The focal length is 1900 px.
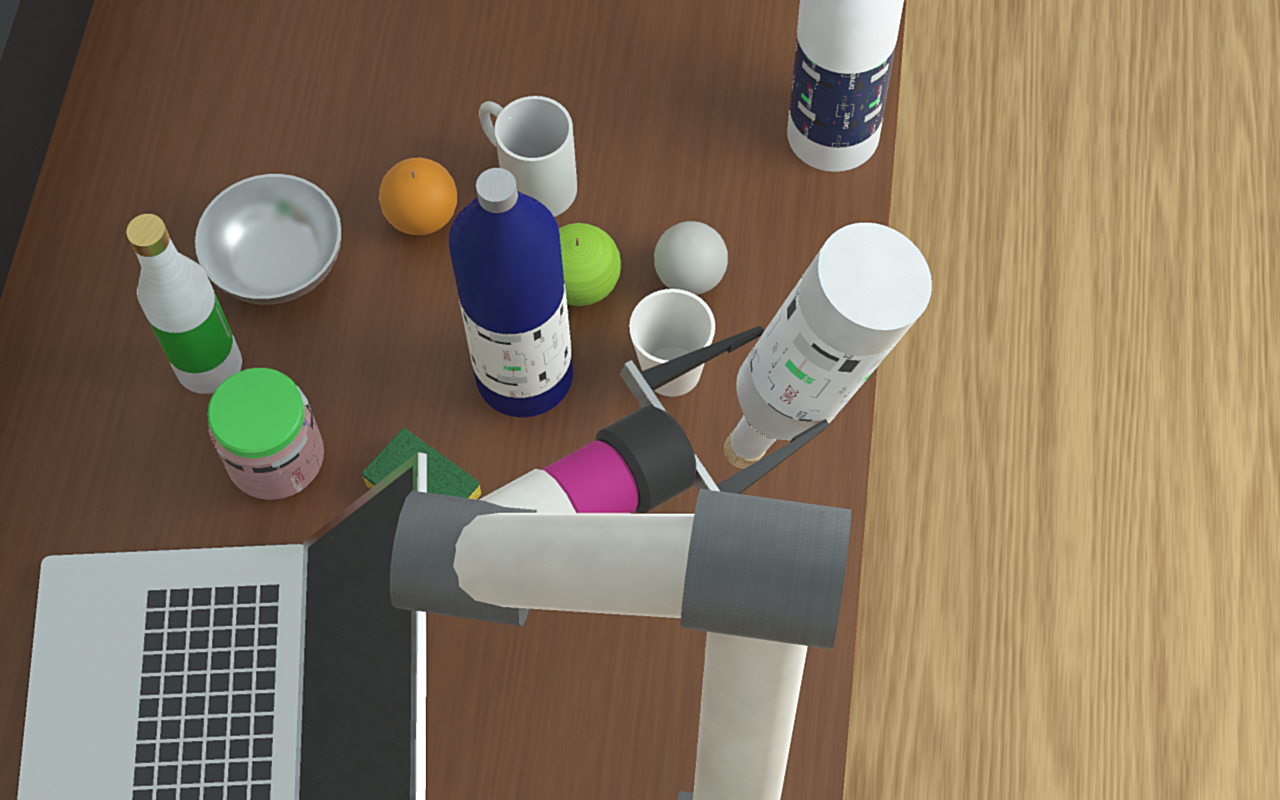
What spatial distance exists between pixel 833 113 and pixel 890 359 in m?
0.854

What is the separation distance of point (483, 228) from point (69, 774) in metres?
0.559

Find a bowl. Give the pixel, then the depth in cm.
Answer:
(269, 238), 176.8 cm

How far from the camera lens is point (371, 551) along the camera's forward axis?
1.503m

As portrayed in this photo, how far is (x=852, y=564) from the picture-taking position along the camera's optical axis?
162.1 cm

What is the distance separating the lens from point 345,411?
1.692m

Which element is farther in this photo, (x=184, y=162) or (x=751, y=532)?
(x=184, y=162)

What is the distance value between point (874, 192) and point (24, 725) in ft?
2.918

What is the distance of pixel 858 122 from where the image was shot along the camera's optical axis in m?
1.730

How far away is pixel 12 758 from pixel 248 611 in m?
0.222

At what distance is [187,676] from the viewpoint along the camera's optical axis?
1571 mm

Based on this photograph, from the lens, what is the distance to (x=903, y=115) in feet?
8.861

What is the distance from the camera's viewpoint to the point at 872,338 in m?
1.203

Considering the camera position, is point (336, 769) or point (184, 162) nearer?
point (336, 769)

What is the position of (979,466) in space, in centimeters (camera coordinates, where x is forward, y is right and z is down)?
(245.7, 43.9, 8.6)

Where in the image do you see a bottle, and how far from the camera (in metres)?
(182,309), 1.574 metres

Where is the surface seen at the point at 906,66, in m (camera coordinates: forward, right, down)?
(2.738, 0.384, -0.481)

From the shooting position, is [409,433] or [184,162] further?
[184,162]

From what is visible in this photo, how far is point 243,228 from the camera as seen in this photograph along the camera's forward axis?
1.765 meters
